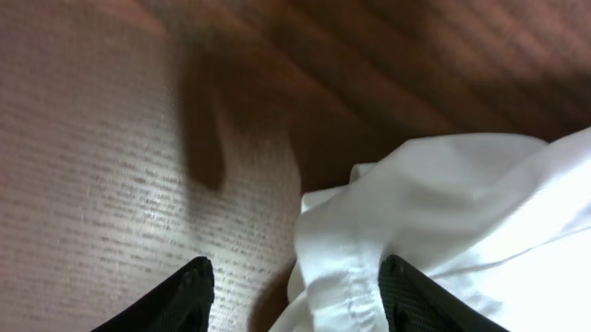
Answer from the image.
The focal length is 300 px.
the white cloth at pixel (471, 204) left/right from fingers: 8.3 cm right.
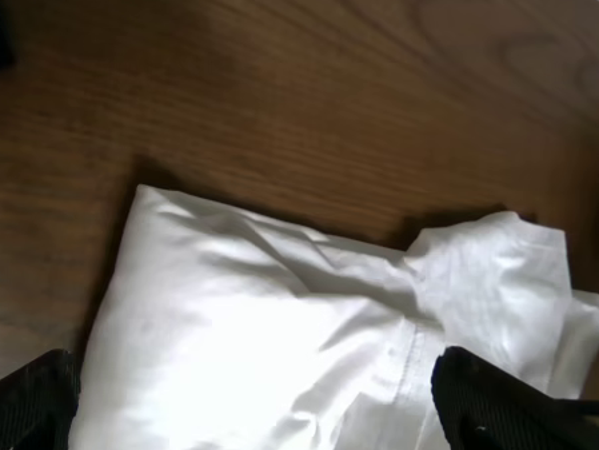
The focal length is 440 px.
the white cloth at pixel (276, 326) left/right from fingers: 1.0 cm right.
